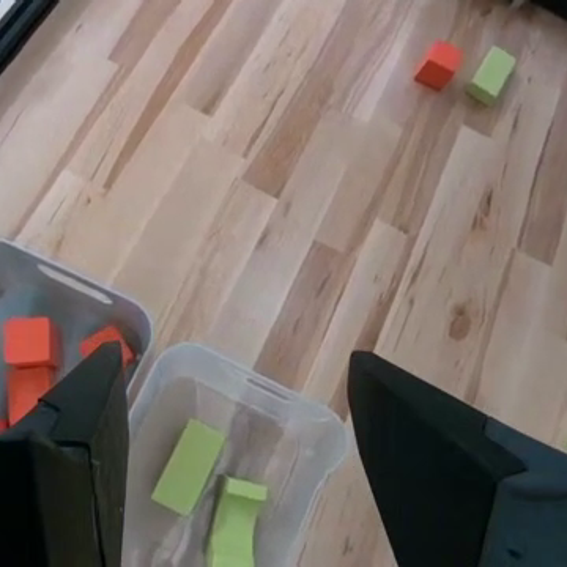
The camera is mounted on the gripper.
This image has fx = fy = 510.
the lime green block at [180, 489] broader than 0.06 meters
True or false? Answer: false
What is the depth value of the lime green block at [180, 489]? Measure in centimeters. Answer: 36.6
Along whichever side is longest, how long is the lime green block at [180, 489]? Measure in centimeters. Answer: 6.2
